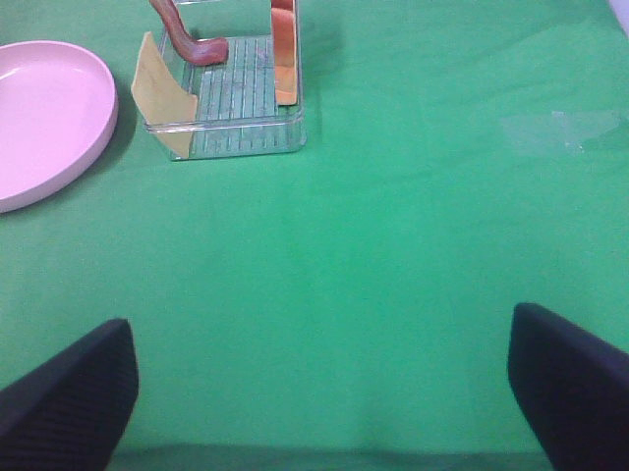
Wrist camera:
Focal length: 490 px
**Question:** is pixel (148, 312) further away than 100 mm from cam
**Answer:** yes

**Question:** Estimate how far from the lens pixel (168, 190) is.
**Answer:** 420 mm

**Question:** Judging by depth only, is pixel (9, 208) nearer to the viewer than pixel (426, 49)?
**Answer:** yes

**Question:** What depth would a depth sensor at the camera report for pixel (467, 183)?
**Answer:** 404 mm

